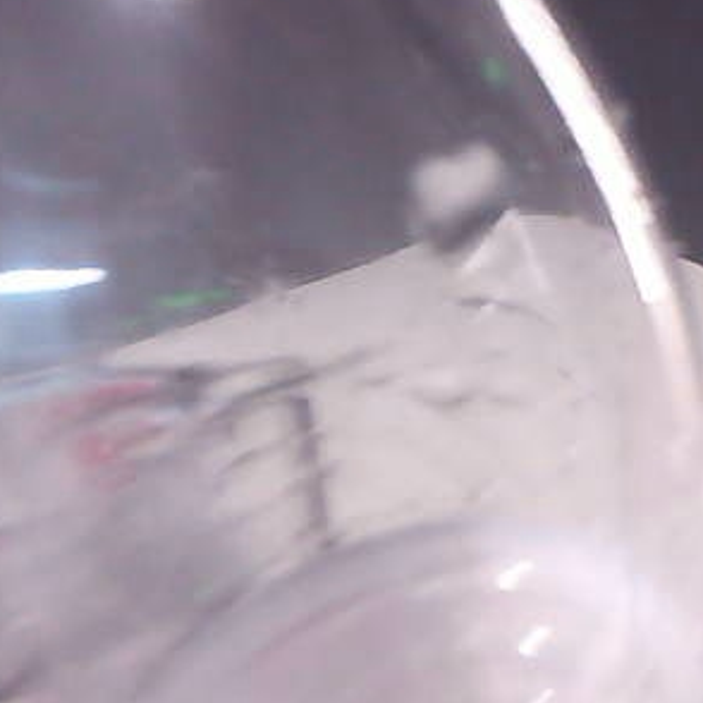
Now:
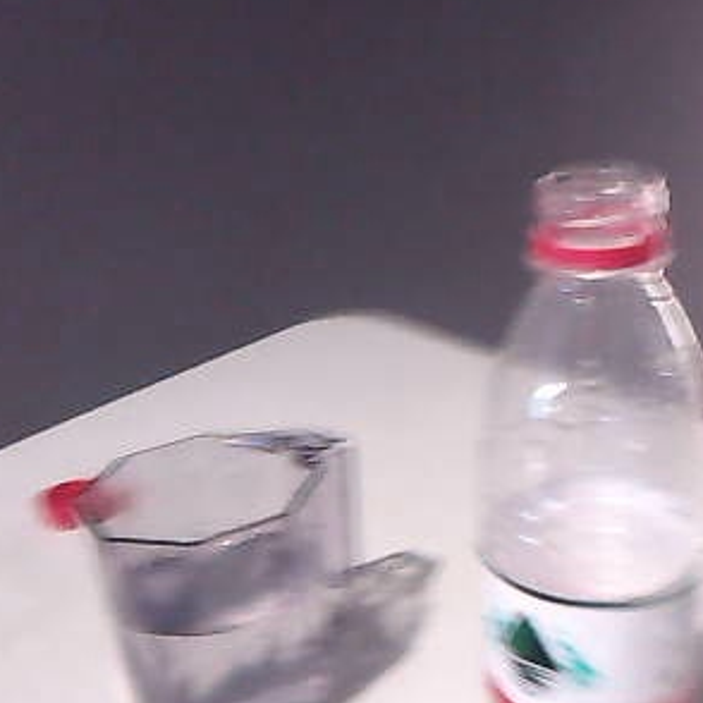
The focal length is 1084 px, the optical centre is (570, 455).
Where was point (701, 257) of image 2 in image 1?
out of view
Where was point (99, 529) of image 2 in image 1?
out of view
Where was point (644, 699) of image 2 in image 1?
out of view
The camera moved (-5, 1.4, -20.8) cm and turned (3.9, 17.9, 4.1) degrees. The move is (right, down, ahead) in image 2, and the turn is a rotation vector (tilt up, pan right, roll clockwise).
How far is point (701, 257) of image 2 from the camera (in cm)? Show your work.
Same point in image 1: out of view, so can't triangulate
Depth ≈ 230.1 cm
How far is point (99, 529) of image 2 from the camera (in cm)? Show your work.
Same point in image 1: out of view, so can't triangulate
Depth ≈ 36.1 cm
